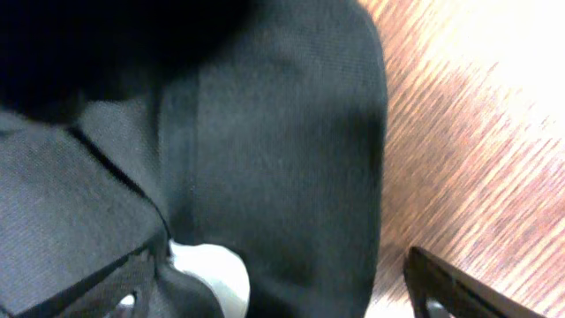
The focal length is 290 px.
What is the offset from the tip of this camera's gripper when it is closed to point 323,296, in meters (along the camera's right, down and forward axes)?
(0.016, 0.016, 0.008)

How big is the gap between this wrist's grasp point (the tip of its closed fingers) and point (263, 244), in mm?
9

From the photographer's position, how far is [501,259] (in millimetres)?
93

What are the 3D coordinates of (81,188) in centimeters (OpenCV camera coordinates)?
(-7.6, 1.1, 10.8)

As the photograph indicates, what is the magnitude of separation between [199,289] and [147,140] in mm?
58

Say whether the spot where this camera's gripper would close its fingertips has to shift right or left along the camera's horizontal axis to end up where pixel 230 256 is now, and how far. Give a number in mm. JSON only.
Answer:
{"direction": "left", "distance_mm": 18}

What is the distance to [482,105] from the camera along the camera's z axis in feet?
0.297

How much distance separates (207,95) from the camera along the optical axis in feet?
0.328

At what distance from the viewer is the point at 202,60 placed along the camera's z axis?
98 mm

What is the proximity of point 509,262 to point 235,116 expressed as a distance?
10.4cm

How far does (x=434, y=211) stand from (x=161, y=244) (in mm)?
99

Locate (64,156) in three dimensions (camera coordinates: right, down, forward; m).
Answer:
(-0.082, -0.001, 0.107)

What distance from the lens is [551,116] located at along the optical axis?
0.087 metres

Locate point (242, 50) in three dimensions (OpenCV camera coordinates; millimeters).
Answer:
(-14, -36, 96)

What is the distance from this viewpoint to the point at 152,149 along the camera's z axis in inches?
4.07

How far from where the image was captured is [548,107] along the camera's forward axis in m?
0.087

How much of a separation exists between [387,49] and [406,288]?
8.3 centimetres

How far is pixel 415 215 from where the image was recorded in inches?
3.84

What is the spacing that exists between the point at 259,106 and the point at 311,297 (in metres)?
0.071

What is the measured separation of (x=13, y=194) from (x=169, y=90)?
7.5cm

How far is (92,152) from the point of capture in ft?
0.347

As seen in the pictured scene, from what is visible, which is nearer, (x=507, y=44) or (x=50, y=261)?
(x=507, y=44)

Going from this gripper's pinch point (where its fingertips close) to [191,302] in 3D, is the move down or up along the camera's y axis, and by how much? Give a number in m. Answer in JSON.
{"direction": "down", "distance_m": 0.020}
